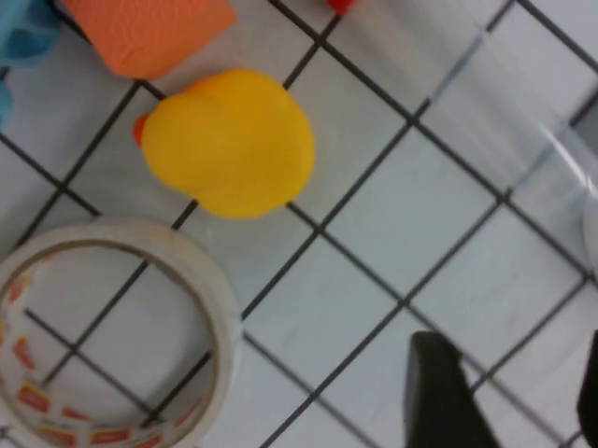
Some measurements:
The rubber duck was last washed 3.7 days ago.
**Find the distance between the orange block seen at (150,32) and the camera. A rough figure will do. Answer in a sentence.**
Measured from the camera, the orange block seen at (150,32) is 6 inches away.

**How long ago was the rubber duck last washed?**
The rubber duck was last washed 3.7 days ago.

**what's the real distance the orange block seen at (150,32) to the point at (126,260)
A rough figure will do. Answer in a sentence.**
The distance from the orange block seen at (150,32) to the point at (126,260) is 3 inches.

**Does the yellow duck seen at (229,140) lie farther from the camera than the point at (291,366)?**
no

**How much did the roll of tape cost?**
The photo doesn't show what the tape cost, so I can't tell.

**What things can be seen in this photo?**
There is a rubber duck, a roll of tape, an orange object, part of something blue, a clear tube-like object, and dark gripper parts at the edge.

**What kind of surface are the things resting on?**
They are resting on a white surface marked with a grid of dark lines.

